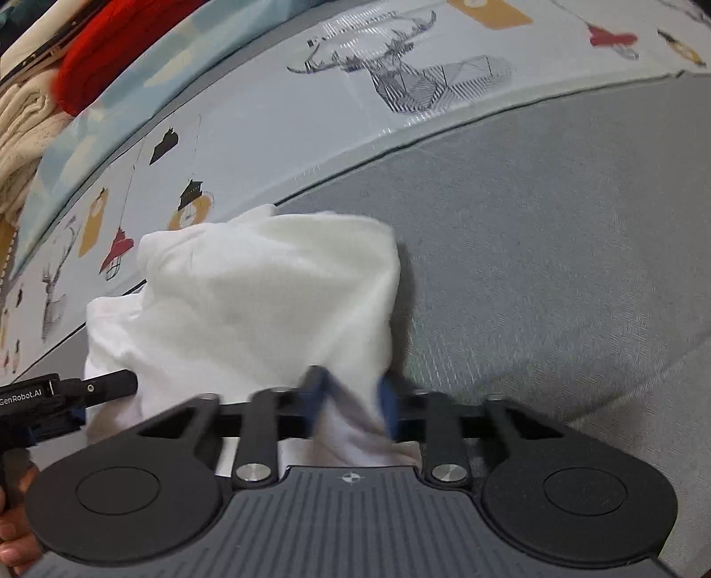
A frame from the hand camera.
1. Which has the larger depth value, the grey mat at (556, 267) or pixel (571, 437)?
the grey mat at (556, 267)
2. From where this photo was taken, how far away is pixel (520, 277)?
approximately 16.4 centimetres
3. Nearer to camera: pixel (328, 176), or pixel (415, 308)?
pixel (415, 308)
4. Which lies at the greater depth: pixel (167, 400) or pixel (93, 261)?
pixel (93, 261)
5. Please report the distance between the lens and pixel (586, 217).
approximately 15.8 centimetres
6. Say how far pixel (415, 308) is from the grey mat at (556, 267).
approximately 8.4 centimetres
